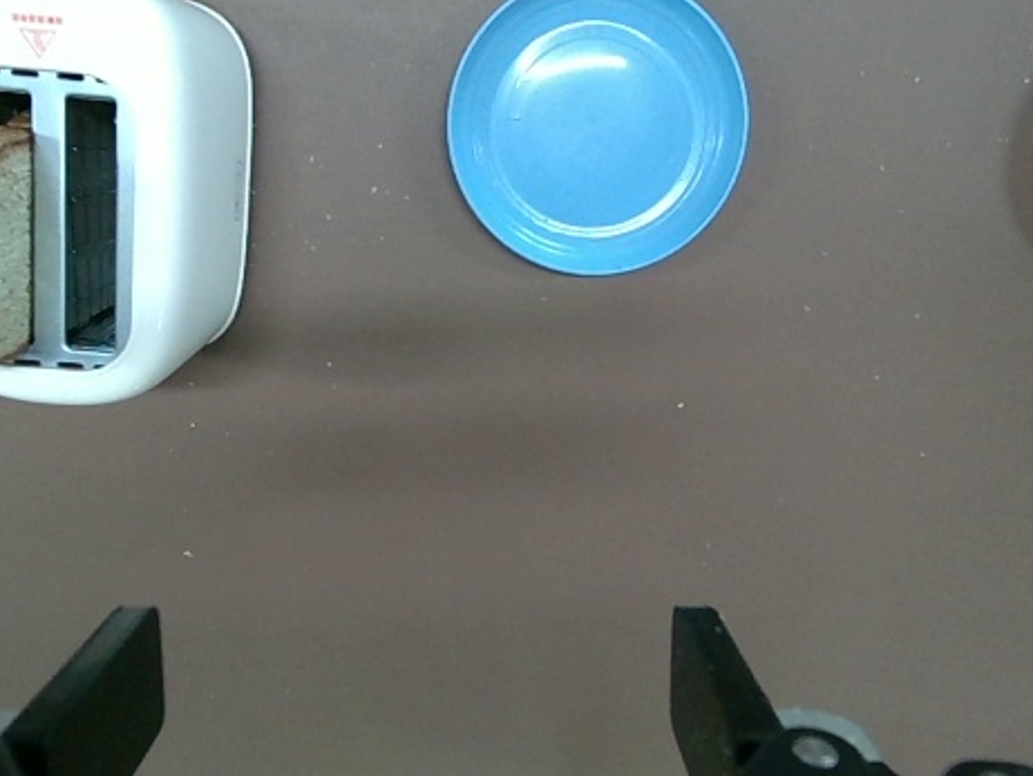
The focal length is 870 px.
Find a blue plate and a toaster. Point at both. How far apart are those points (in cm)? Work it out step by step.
Blue plate: at (598, 115), depth: about 58.6 cm
Toaster: at (133, 81), depth: about 42.1 cm
Difference in the image plane: about 25.1 cm
Depth difference = 58.6 - 42.1 = 16.5 cm
Total distance = sqrt(difference in the image plane^2 + depth difference^2) = sqrt(25.1^2 + 16.5^2) = 30.0 cm
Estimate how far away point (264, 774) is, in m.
0.688
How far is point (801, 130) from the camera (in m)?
0.601
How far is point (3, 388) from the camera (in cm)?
44.8
